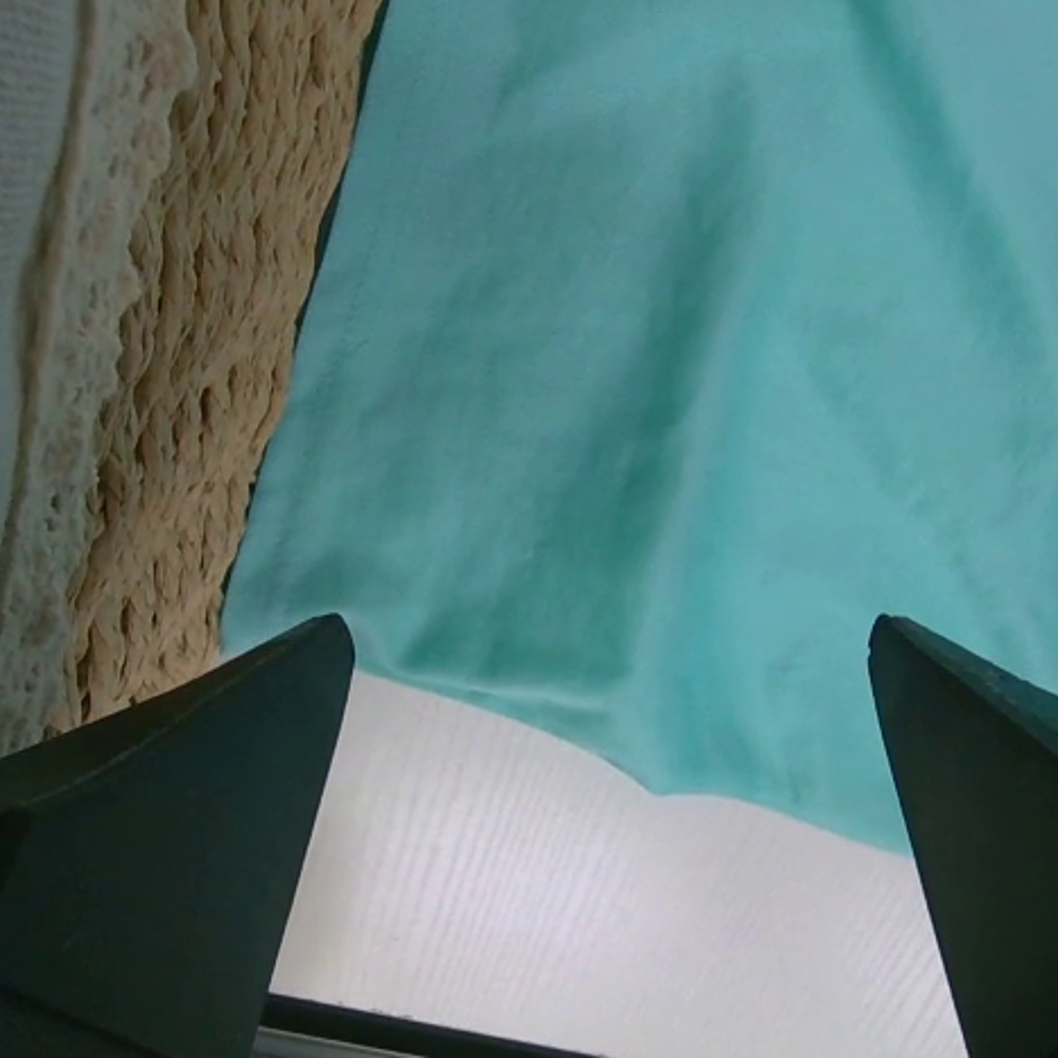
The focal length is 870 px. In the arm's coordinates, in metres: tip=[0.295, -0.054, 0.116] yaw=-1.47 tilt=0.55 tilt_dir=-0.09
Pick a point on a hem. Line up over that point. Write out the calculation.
Hem: at (656, 781)
Where the gripper would land: (552, 478)
Offset right in the picture ≈ 0.031 m
Offset up in the picture ≈ -0.102 m
Picture right, in the arm's axes = (cos(yaw), sin(yaw)) = (cos(-1.47), sin(-1.47)) = (0.101, -0.995)
Picture up, in the arm's axes = (-sin(yaw), cos(yaw)) = (0.995, 0.101)
Move = offset right · picture right + offset up · picture up = 0.031 · (0.101, -0.995) + (-0.102) · (0.995, 0.101) = (-0.098, -0.041) m
Target = tip + move = (0.295, -0.054) + (-0.098, -0.041) = (0.197, -0.095) m
Length of the move = √((-0.098)² + (-0.041)²) = 0.106 m
Lined up already (within 0.02 m)? 0.106 ≥ 0.02, so no
